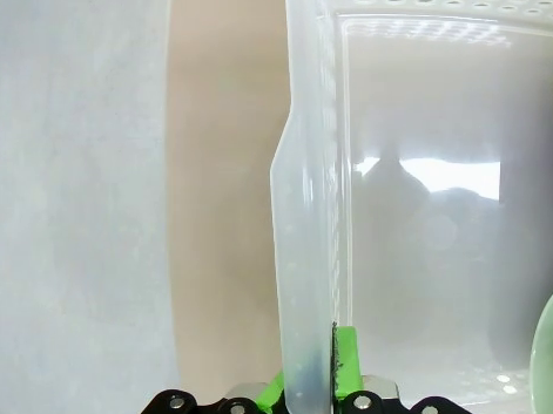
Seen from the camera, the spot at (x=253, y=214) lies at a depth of 21 cm.
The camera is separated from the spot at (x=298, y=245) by 11 cm.
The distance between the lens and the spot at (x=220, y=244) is 21 cm.
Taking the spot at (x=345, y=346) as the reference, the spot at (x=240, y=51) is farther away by 6 cm.
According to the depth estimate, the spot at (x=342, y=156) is 19 cm from the camera.
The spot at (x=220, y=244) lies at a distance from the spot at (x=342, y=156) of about 8 cm.
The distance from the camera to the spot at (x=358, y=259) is 20 cm.
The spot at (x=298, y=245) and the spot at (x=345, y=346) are 5 cm apart.
